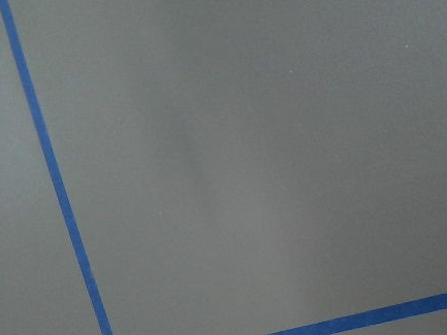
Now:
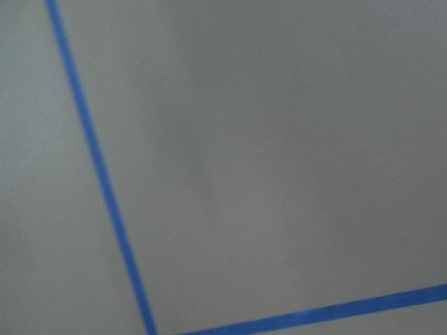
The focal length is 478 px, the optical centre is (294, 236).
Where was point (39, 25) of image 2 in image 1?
[5, 76]
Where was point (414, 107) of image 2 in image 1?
[345, 145]
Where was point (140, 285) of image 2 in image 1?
[106, 316]
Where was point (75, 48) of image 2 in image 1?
[38, 97]
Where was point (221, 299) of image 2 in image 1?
[180, 328]
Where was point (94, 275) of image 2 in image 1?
[63, 308]
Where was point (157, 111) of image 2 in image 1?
[115, 154]
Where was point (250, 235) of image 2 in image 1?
[204, 267]
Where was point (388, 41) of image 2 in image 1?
[319, 85]
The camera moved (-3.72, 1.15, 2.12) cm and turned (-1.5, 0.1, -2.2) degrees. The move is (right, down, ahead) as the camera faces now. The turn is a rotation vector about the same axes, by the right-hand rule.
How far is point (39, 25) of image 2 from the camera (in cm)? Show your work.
Same point in image 1: (5, 76)
Lens distortion: small
With the camera's turn undone = (5, 76) rotated by (1.5, -0.1, 2.2) degrees = (8, 51)
Disparity in x = 8 − 39 = -31 px
Pixels from centre = 8 − 294 = -286 px
Depth = (focal length × move right − pixels from centre × move ahead) / disparity = (478 × (-3.72) − (-286) × 2.12) / (-31) = (-1778.16 − (-606.32)) / (-31) = -1171.84 / (-31) = 37.8 cm
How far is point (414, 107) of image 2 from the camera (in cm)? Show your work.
Same point in image 1: (345, 145)
Lens distortion: small
With the camera's turn undone = (345, 145) rotated by (1.5, -0.1, 2.2) degrees = (348, 134)
Disparity in x = 348 − 414 = -66 px
Pixels from centre = 348 − 294 = 54 px
Depth = (focal length × move right − pixels from centre × move ahead) / disparity = (478 × (-3.72) − 54 × 2.12) / (-66) = (-1778.16 − 114.48) / (-66) = -1892.64 / (-66) = 28.7 cm
